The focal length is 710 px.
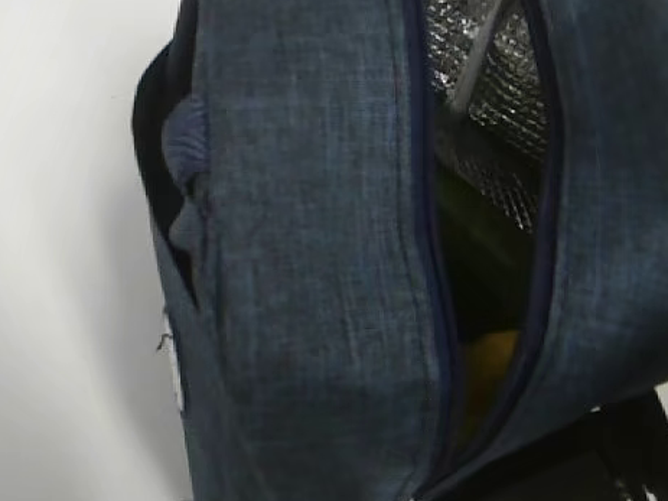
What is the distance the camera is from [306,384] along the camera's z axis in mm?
127

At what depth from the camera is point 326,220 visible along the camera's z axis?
13.1 cm

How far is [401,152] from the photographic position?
0.133m

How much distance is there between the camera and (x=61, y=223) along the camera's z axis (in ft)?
1.134

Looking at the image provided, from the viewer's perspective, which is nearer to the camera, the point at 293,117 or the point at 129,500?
the point at 293,117

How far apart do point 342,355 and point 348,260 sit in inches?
0.68

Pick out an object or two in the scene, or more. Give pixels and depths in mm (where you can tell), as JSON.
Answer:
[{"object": "yellow pear", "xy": [488, 368]}, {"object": "lunch bag", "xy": [309, 184], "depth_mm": 132}, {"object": "cucumber", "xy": [481, 257]}]

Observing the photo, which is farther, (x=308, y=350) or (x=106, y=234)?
(x=106, y=234)

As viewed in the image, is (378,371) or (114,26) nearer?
(378,371)

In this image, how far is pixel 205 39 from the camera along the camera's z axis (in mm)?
139

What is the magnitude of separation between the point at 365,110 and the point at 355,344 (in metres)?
0.044

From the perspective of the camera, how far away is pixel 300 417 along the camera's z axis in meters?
0.129

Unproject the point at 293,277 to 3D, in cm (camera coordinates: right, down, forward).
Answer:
(-0.7, 0.5, 12.9)

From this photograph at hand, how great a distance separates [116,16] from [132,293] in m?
0.184

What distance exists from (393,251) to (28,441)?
0.732 ft

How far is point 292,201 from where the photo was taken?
0.131 metres

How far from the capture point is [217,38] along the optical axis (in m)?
0.138

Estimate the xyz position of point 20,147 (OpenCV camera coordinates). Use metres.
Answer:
(-0.157, -0.052, 0.365)
